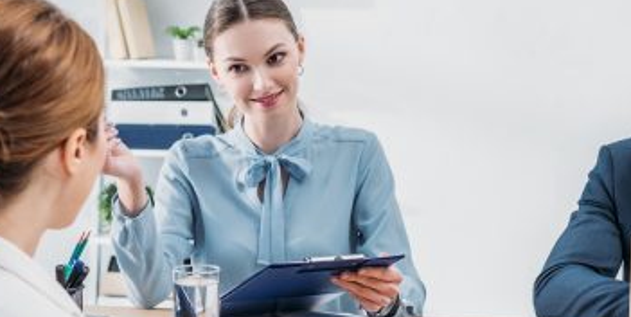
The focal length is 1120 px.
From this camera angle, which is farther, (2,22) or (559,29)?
(559,29)

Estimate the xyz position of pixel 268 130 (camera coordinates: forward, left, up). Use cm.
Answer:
(212, 9, 5)

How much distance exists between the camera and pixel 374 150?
7.13 ft

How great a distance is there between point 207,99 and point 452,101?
789 millimetres

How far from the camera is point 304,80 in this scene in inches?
149

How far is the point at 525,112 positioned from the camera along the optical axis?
360 centimetres

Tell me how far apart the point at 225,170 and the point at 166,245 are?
18 cm

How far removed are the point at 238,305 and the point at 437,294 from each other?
216 centimetres

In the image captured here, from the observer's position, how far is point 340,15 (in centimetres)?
373

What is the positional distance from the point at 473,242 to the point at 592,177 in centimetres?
174

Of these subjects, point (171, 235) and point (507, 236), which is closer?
point (171, 235)

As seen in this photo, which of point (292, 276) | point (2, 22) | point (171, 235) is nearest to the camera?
point (2, 22)

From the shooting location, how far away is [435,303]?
3.73 meters

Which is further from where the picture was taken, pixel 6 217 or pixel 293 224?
pixel 293 224

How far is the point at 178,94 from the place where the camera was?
350 cm

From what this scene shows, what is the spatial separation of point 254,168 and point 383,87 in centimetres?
169

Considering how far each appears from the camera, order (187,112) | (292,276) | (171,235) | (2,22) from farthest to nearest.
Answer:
(187,112), (171,235), (292,276), (2,22)

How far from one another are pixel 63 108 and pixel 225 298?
648 millimetres

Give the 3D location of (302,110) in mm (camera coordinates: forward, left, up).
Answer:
(2203, 23, 91)

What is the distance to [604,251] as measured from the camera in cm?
185

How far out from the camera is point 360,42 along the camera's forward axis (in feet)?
12.2

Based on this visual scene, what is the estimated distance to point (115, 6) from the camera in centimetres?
364

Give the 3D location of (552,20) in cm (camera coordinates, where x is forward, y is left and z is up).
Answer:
(355, -75, 44)
